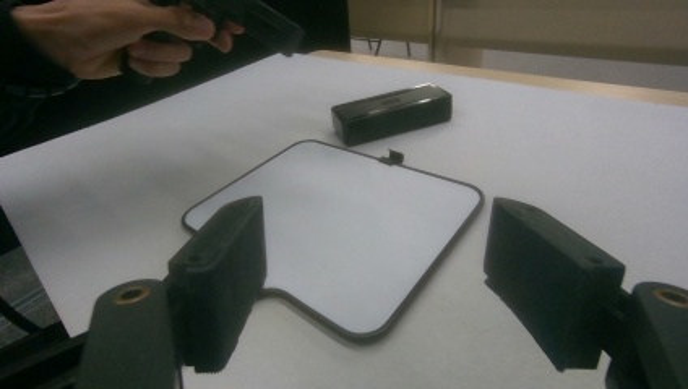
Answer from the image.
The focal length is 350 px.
Operator: How far apart are the black rectangular eraser block at 391,114 and the small white paddle-shaped board at 341,222 in real space, point to point, in centimetres? Answer in JSON.
Robot: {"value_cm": 15.2}
Operator: what length is the black rectangular eraser block at 391,114
In centimetres, please. Answer in JSON.
Robot: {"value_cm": 12.9}
